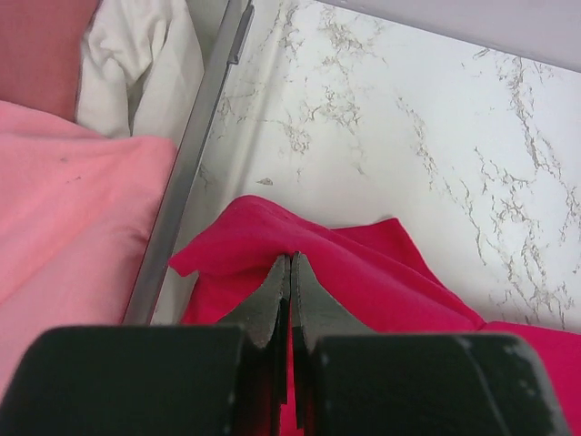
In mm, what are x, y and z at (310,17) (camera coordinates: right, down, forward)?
(17, -174, 309)

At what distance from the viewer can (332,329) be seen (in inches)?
2.94

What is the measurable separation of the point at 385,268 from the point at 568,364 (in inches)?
5.78

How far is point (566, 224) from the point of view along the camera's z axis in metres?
0.288

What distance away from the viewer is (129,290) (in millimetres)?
178

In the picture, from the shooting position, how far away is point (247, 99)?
29.1 centimetres

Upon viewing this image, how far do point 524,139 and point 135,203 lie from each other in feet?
1.013

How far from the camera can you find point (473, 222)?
0.930ft

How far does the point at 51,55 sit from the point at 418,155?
25.9 centimetres

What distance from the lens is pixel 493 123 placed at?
0.988 ft

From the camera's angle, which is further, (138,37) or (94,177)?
(138,37)

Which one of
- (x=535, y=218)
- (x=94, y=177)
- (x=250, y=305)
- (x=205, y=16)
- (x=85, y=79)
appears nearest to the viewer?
(x=250, y=305)

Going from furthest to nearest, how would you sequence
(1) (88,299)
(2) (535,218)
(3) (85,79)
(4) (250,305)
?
(2) (535,218) > (3) (85,79) > (1) (88,299) > (4) (250,305)

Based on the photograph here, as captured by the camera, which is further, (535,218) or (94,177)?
(535,218)

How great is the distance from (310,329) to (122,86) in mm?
213

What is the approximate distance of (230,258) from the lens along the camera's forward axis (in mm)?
180

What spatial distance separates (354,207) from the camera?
28.0cm

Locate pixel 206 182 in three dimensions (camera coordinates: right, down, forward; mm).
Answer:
(-64, -27, 276)

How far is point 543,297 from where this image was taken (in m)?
0.276

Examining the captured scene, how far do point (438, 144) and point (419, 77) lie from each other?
2.42 inches

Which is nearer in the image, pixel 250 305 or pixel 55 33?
pixel 250 305

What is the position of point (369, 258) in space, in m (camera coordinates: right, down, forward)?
(0.052, 0.026, 0.234)

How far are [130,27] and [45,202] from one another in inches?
4.73
